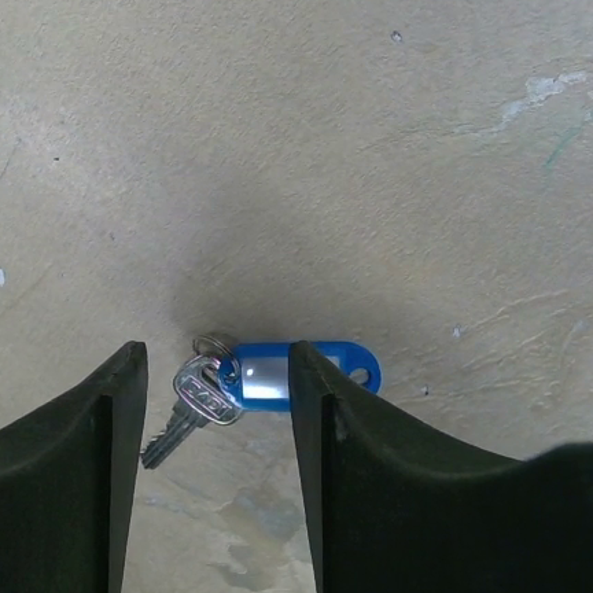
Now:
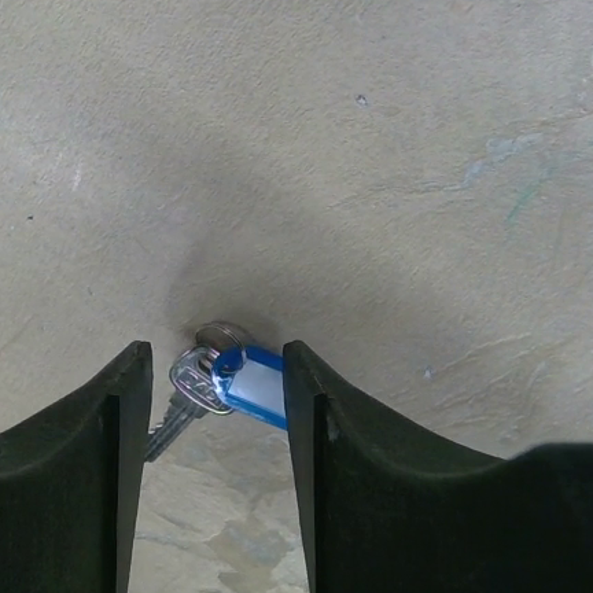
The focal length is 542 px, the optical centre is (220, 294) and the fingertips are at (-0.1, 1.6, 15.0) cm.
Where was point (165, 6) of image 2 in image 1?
out of view
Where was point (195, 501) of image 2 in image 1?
[208, 466]
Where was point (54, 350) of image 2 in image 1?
[72, 299]
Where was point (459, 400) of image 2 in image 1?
[489, 361]
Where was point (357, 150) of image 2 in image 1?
[390, 89]
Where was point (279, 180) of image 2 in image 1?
[309, 120]
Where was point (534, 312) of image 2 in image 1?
[572, 266]
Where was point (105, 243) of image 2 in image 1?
[129, 186]
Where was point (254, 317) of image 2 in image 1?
[278, 265]
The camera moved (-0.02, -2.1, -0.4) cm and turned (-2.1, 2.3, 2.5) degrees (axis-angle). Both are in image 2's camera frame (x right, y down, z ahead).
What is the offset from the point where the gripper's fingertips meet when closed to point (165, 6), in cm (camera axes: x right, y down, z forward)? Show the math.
Match in image 1: out of view, so can't triangulate
Depth by eye ≈ 13.4 cm
Right of the camera = (x − centre x) × depth / focal length = (165 − 220) × 13.4 / 542 = -1.4 cm
Down from the camera = (y − centre y) × depth / focal length = (6 − 294) × 13.4 / 542 = -7.1 cm
Offset = (right, down, depth) − fingertips = (-1.4, -7.1, 13.4) − (-0.1, 1.6, 15.0) = (-1.3, -8.7, -1.6) cm
Between the fingers? no
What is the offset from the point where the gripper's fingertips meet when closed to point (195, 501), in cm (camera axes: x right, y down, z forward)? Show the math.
Match in image 1: (208, 466)
Lens distortion: small
Without the rotation = (208, 466) rotated by (2.1, -2.3, -2.5) degrees = (193, 445)
Shift in y = 445 − 501 = -56 px
Pixels from centre = 445 − 294 = 151 px
Depth = (focal length × move down − pixels from centre × move ahead) / shift = (542 × (-2.1) − 151 × (-0.4)) / (-56) = (-1138.2 − (-60.4)) / (-56) = -1077.8 / (-56) = 19.2 cm
Right of the camera = (x − centre x) × depth / focal length = (195 − 220) × 19.2 / 542 = -0.9 cm
Down from the camera = (y − centre y) × depth / focal length = (501 − 294) × 19.2 / 542 = 7.3 cm
Offset = (right, down, depth) − fingertips = (-0.9, 7.3, 19.2) − (-0.1, 1.6, 15.0) = (-0.8, 5.7, 4.2) cm
Between the fingers? no
